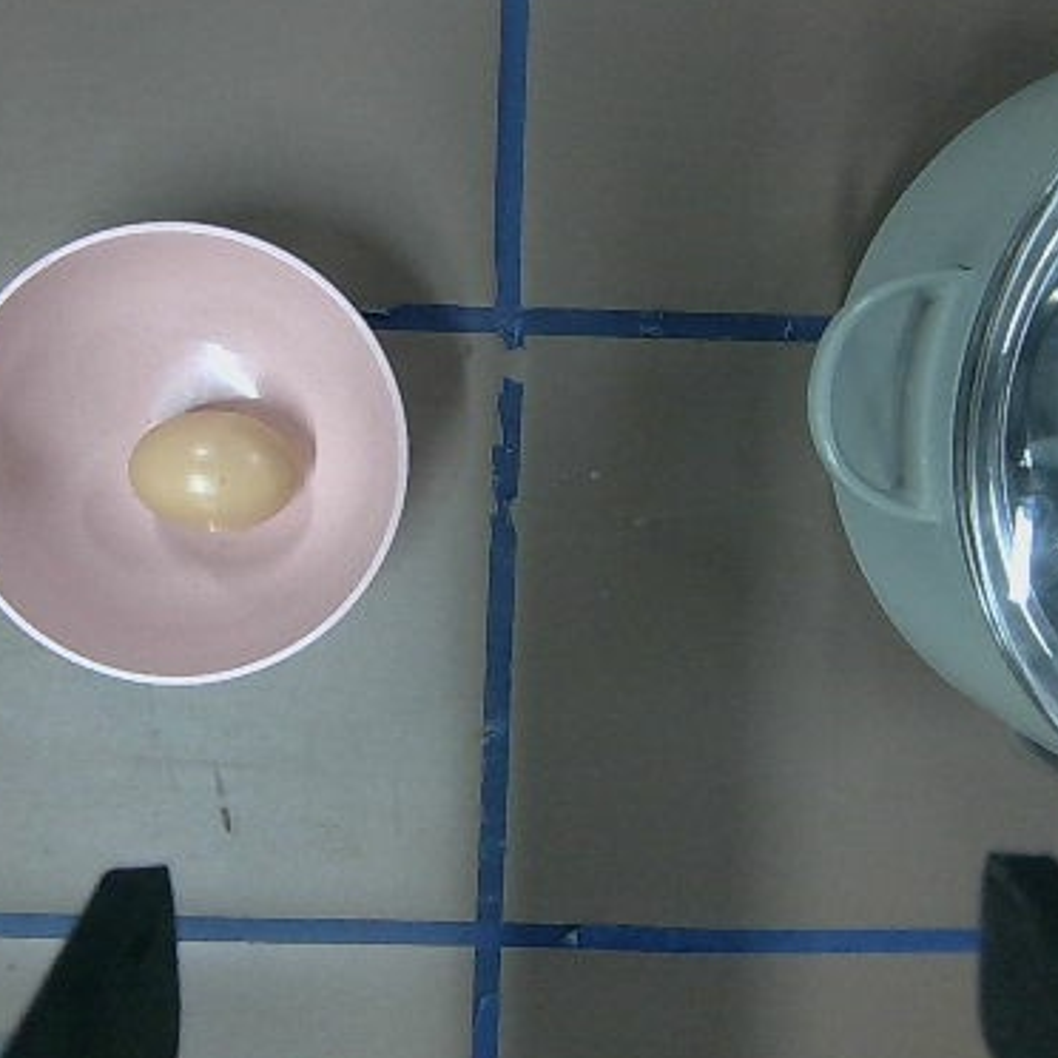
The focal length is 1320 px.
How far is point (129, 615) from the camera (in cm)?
45.5
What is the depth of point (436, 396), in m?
0.489
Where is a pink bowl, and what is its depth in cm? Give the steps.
Pixel: (137, 325)
Edges: (172, 223), (172, 681)
Span in the image = 681 - 223 = 458 px
True span ≈ 14.8 cm
Depth = focal length · true span / span in the image = 1320 · 14.8 / 458 = 42.7 cm
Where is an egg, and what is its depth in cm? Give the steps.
Pixel: (214, 467)
Edges: (129, 469), (300, 469)
Span in the image = 300 - 129 = 171 px
True span ≈ 5.8 cm
Depth = focal length · true span / span in the image = 1320 · 5.8 / 171 = 44.8 cm
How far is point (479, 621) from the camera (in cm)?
49.8
